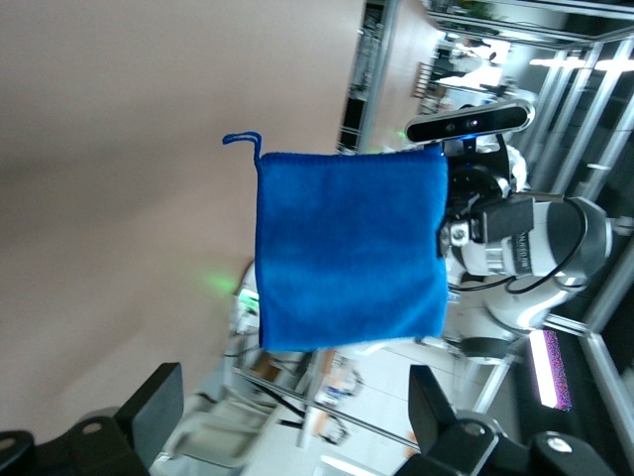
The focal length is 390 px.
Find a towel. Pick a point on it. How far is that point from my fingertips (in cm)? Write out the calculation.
Where the fingertips would meet: at (296, 387), depth ≈ 16.4 cm
Towel: at (351, 272), depth ≈ 27.4 cm
Ahead = object depth - fingertip depth = 27.4 - 16.4 = 11.0 cm
Right of the fingertips ≈ 3.2 cm
Down from the fingertips ≈ -4.1 cm
Straight-line distance = √(ahead² + right² + down²) = √(11.0² + 3.2² + (-4.1)²) = 12.2 cm
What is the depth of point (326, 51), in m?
1.187
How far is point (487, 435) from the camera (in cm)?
10.1
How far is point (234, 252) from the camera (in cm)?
97.8
